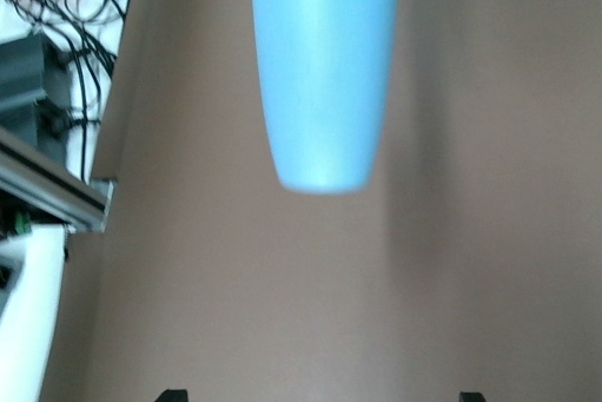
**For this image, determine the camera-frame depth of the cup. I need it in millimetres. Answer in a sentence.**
Relative to the camera, the cup sits at a depth of 266 millimetres.

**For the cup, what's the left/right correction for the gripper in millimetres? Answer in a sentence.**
To be in line with the cup, the fingertips should slide 8 millimetres left.

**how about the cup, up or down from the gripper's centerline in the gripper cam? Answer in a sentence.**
For the jaws to point directly at the cup, the camera frame direction is up.

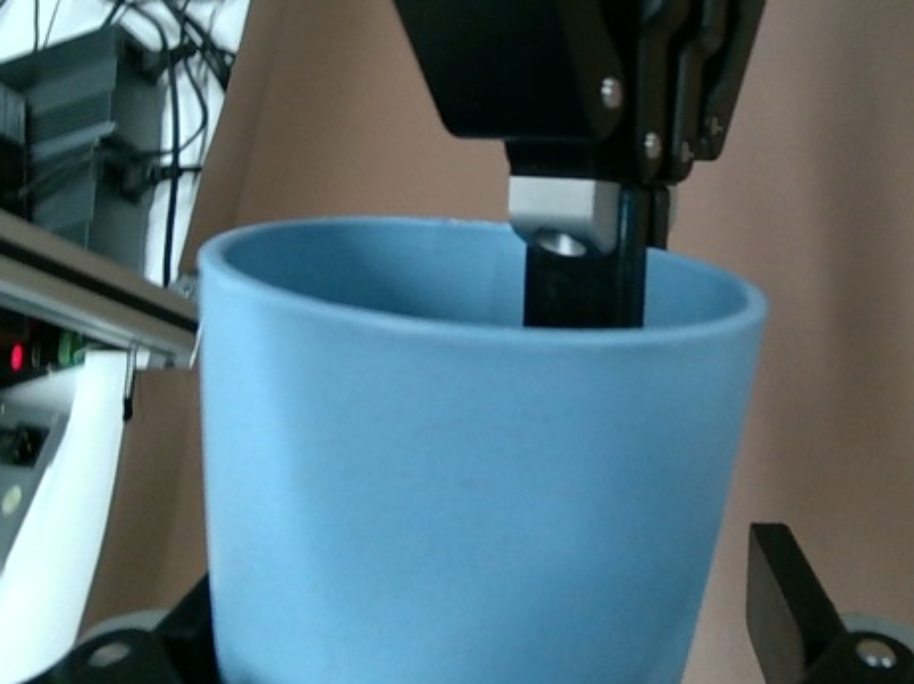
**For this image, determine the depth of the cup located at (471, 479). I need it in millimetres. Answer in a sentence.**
Relative to the camera, the cup located at (471, 479) sits at a depth of 97 millimetres.

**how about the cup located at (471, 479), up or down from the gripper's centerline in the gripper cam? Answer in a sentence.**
For the jaws to point directly at the cup located at (471, 479), the camera frame direction is up.

